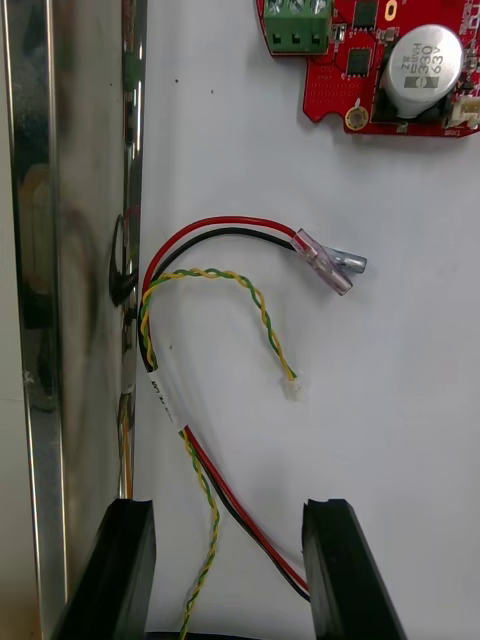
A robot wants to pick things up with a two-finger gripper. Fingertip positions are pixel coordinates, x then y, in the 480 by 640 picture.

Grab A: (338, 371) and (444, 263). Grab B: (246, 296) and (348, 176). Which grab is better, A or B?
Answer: B

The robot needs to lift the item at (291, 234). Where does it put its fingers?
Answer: [[274, 285], [345, 213]]

